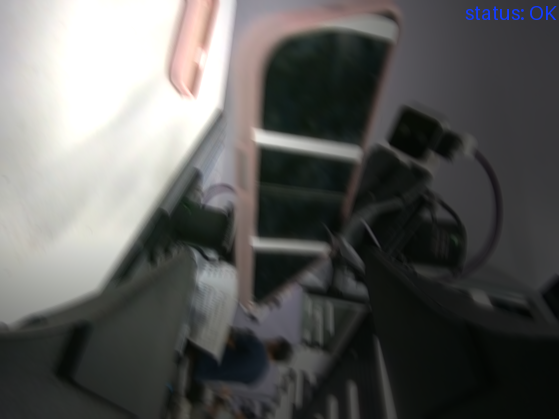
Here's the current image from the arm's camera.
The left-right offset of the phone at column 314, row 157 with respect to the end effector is 1.7 cm right.
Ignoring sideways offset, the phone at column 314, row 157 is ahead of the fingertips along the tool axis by 3.6 cm.
